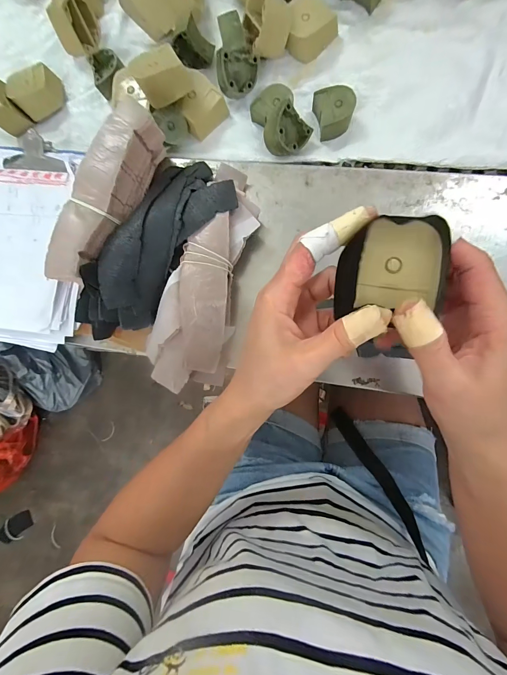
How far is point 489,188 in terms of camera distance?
311mm

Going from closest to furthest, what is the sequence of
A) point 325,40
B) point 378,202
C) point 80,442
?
point 378,202 → point 325,40 → point 80,442

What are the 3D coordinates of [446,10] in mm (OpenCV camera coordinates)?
(223, -379, 352)

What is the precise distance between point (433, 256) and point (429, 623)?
22.0 cm

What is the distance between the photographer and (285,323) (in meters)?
0.191

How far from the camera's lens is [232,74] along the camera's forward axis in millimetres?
360

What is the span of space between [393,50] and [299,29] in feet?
0.356

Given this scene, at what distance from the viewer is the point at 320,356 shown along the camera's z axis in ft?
0.581

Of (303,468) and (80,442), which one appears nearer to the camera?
(303,468)

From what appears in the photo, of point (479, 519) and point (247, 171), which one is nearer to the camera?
point (479, 519)

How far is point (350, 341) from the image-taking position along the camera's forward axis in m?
0.171

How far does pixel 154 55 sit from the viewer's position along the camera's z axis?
13.30 inches

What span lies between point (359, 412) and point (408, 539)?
6.70 inches

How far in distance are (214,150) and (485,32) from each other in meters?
0.327

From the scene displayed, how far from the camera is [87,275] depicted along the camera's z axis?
29.5 cm

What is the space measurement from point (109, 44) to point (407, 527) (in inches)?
28.26

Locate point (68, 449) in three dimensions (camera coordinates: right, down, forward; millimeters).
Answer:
(-683, 416, 1121)

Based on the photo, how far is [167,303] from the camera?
309 millimetres

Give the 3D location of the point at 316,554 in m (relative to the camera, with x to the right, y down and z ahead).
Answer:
(0.053, 0.183, 0.256)

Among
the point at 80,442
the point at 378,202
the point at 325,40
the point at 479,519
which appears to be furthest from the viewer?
the point at 80,442

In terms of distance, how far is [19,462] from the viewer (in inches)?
42.35

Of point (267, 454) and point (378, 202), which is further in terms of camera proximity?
point (267, 454)

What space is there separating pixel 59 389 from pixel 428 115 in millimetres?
1183
